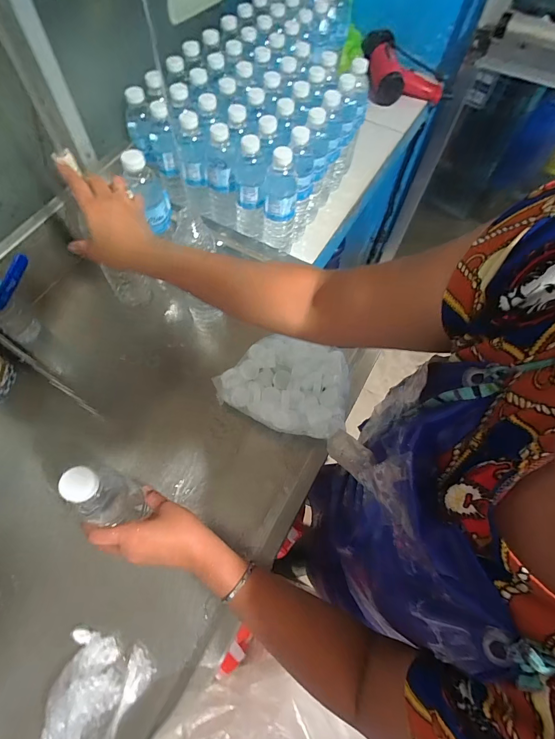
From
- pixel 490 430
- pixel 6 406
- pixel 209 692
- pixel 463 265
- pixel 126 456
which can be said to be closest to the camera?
pixel 490 430

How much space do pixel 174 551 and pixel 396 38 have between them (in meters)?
1.43

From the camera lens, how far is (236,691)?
349 millimetres

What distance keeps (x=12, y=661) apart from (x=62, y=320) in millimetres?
588

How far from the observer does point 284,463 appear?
0.52 m

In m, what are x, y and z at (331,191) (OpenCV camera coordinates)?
(0.123, -0.417, 0.867)

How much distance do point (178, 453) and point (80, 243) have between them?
0.32m

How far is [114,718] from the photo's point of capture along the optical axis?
1.160ft

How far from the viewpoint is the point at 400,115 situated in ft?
3.39

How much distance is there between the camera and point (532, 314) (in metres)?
0.22

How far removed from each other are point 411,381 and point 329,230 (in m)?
0.65

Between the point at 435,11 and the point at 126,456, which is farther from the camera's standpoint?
the point at 435,11

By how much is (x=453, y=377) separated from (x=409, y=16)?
127.1 cm

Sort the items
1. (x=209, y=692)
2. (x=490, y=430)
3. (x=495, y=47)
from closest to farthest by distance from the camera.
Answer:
(x=490, y=430) < (x=209, y=692) < (x=495, y=47)

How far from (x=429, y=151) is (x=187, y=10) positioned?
0.95m

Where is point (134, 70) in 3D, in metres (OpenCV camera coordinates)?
(-0.262, -0.527, 0.657)

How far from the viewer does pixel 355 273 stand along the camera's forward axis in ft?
1.19

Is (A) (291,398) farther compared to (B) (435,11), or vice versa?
(B) (435,11)

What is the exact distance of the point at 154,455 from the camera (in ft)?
1.66

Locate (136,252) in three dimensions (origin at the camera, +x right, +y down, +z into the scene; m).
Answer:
(-0.172, -0.135, 0.415)

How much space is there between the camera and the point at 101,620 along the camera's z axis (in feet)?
1.80

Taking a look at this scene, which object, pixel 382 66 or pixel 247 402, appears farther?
pixel 382 66

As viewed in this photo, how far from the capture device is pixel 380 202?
4.750 ft
